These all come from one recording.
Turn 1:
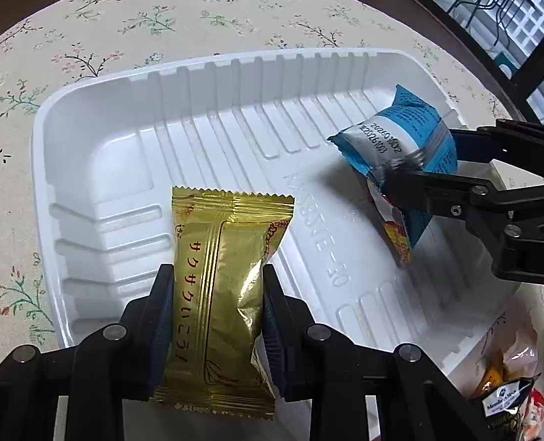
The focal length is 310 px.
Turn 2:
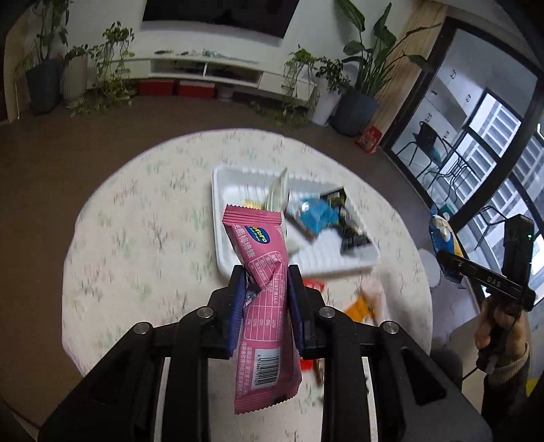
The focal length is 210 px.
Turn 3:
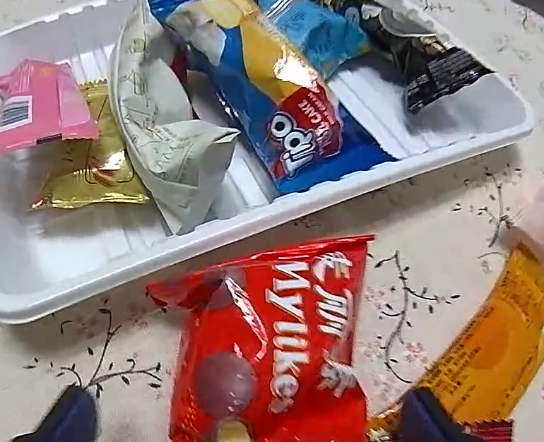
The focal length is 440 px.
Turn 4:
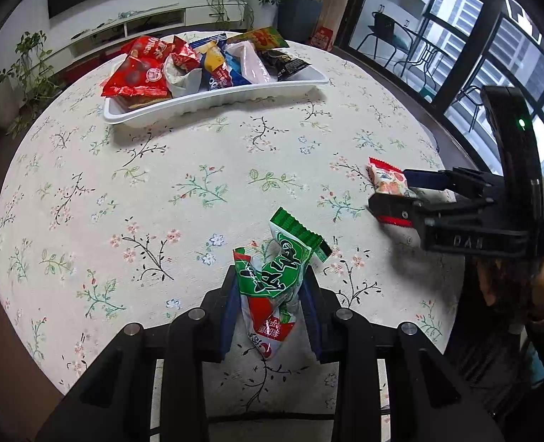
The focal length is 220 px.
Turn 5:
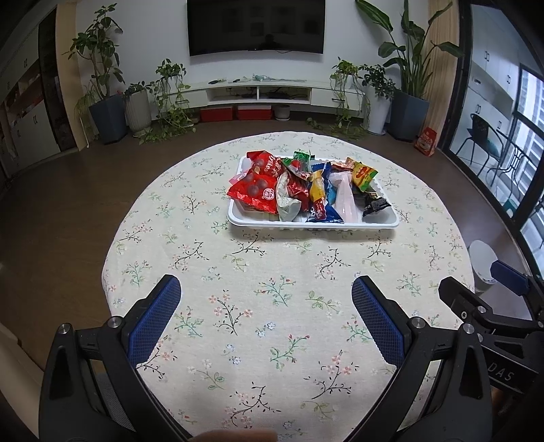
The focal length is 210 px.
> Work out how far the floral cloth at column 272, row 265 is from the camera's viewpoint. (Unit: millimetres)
277 mm
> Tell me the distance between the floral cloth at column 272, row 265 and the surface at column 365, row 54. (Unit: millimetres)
2377 mm
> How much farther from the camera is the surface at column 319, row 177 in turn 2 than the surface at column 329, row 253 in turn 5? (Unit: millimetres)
203 mm
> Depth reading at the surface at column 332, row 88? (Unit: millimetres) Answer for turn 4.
291 mm
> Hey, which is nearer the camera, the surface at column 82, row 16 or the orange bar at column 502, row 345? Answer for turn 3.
the orange bar at column 502, row 345
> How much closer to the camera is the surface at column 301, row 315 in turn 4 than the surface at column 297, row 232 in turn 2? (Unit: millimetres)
226 mm
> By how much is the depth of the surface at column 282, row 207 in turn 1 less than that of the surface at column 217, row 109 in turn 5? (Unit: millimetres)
1735 mm
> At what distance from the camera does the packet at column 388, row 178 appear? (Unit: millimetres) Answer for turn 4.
188 mm
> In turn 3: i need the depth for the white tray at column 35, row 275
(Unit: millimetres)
155 mm
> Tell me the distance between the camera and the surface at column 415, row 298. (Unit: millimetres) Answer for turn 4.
141 mm
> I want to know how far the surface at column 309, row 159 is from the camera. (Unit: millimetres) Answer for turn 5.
349 mm
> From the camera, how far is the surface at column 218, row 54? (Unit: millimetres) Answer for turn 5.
1610 mm
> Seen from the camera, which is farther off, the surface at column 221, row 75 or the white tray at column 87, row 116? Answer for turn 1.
the surface at column 221, row 75
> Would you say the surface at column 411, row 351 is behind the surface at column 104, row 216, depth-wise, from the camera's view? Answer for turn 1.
nope
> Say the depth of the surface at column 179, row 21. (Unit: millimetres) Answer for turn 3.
184 mm
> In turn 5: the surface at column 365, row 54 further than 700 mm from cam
yep
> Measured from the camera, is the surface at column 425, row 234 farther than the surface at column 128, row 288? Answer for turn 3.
yep
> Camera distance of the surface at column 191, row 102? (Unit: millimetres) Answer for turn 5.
1690 mm
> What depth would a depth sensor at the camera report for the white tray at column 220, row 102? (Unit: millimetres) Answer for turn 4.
209 mm
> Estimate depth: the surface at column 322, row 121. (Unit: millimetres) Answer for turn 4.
237 mm
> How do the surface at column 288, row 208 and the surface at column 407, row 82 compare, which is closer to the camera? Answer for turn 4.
the surface at column 288, row 208
